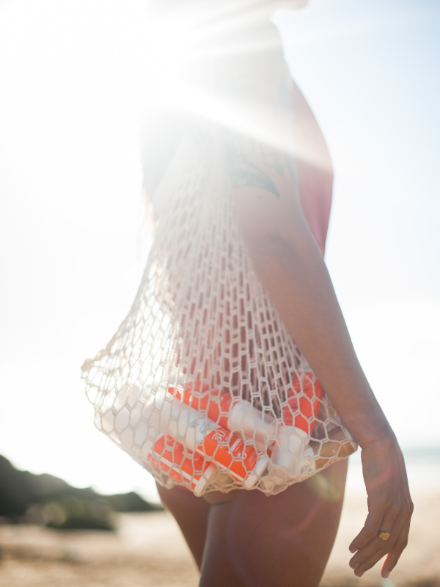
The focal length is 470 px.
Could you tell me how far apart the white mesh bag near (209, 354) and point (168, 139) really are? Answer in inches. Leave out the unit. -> 14.3
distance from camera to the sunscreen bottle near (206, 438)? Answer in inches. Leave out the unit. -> 20.4
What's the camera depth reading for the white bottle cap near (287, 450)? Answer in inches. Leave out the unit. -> 19.8
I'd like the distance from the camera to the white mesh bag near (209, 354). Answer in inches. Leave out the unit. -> 22.5
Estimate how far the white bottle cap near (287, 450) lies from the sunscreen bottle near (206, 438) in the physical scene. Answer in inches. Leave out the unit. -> 3.5
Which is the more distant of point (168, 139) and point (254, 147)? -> point (168, 139)
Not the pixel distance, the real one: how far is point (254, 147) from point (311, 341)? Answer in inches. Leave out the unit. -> 10.0
